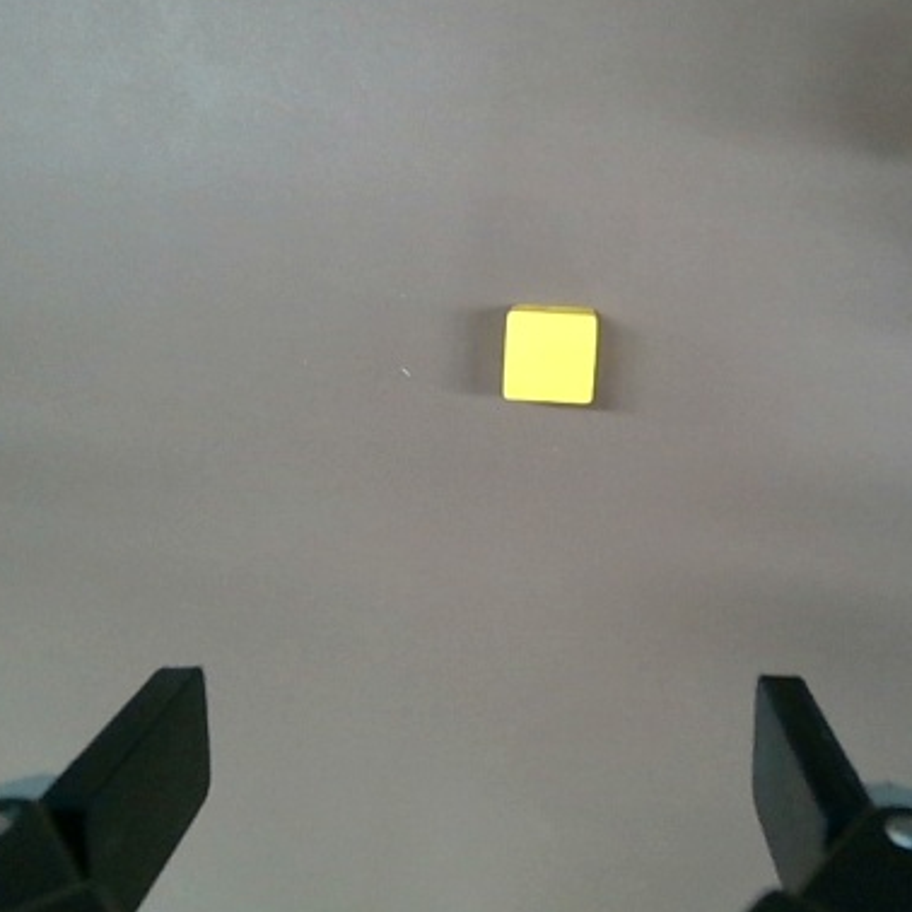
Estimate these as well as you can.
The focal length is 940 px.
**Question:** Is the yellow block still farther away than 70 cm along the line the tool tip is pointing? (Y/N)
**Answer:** N

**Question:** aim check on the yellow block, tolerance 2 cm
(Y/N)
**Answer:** N

